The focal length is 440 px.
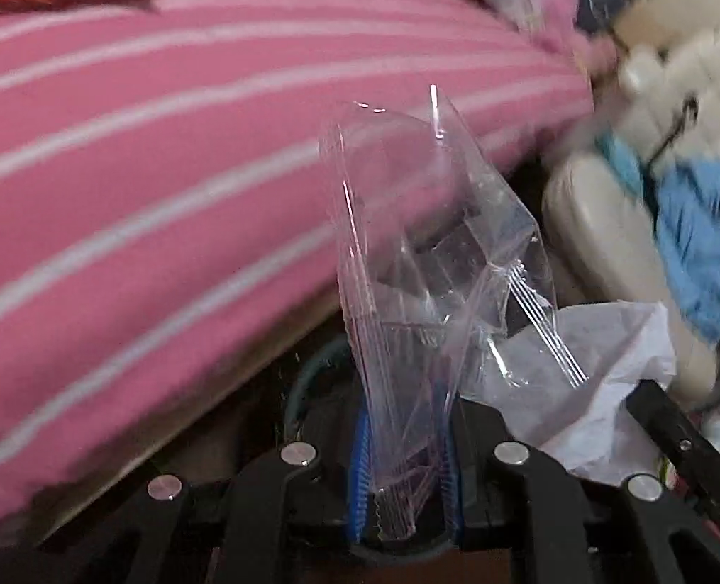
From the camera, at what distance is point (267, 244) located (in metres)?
0.28

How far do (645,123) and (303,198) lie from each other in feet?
2.96

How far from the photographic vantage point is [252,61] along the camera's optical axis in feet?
0.98

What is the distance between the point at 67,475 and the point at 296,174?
9.69 inches

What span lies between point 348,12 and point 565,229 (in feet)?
1.39

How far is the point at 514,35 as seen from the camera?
31.09 inches

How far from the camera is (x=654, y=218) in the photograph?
0.76m

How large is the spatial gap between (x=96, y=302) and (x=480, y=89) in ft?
1.65

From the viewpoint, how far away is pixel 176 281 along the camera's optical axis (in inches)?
9.07

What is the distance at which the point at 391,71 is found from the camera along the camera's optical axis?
0.40 meters

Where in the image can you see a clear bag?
(429, 254)

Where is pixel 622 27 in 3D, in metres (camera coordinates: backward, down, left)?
(-1.108, -0.914, -0.893)

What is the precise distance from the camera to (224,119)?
263 mm

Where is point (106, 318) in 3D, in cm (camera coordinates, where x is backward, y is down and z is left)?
(-19.9, 1.6, 13.2)

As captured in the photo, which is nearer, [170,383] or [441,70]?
[170,383]

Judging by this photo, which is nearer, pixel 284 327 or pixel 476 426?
pixel 476 426

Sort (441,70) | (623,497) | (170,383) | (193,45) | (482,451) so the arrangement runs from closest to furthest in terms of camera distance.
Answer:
(623,497) < (482,451) < (170,383) < (193,45) < (441,70)

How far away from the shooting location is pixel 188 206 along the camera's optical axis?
0.24 meters
